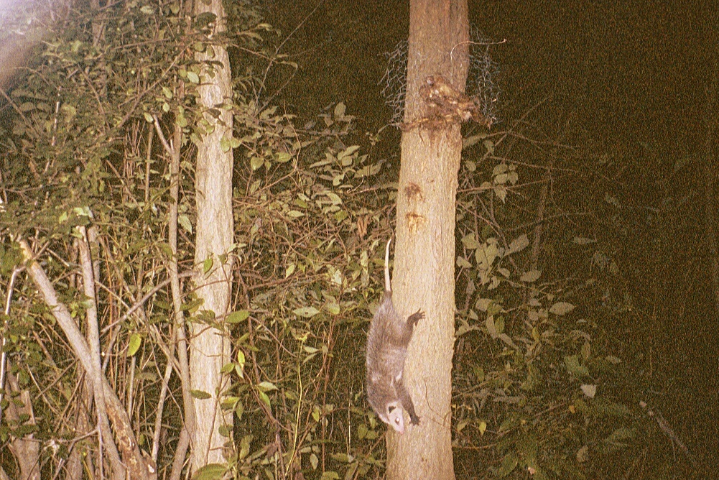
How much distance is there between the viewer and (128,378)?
3.22 m

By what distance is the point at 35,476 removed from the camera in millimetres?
3098

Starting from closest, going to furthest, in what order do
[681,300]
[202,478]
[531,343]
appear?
1. [202,478]
2. [531,343]
3. [681,300]

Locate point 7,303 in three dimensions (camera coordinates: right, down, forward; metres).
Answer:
(-1.51, 0.28, 2.84)

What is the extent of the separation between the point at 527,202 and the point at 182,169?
2.24 m

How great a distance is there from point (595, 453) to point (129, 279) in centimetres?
284

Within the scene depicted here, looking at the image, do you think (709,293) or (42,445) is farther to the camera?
(709,293)

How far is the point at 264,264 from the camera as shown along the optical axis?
11.1ft

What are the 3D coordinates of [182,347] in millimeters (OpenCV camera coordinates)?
(-808, 496, 2972)

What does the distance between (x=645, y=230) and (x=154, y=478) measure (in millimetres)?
3140

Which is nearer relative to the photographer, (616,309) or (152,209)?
(152,209)

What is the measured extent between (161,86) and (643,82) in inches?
136

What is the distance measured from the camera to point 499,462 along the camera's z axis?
346 centimetres

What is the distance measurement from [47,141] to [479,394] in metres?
2.35

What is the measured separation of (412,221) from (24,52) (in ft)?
6.42

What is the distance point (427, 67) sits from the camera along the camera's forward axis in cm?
277

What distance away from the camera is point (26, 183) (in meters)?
3.07

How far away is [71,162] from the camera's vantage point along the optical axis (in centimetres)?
279

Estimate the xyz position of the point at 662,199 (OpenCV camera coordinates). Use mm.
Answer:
(1837, -246, 3741)

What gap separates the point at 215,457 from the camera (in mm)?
2866

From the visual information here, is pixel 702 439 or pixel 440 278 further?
pixel 702 439

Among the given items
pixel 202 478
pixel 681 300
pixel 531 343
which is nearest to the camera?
pixel 202 478

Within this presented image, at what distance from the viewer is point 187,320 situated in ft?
9.27
